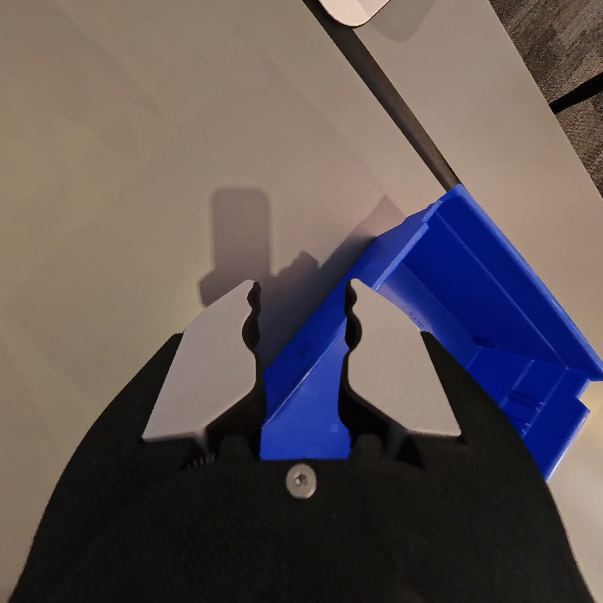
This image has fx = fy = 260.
The range from the camera to the grey table @ <128, 120> is 20.6 centimetres.
In this image, the depth of point <351, 268> is roughly 25.6 centimetres.
The camera sees point <491, 509> at a depth of 5.0 centimetres.
From the lens, point <213, 232> is about 22.8 centimetres away.
The z-distance from the camera to point <102, 426> is 6.5 centimetres.
Point <193, 371> appears at a camera distance of 7.9 centimetres.
The z-distance from the camera to point <531, 82> is 29.4 centimetres.
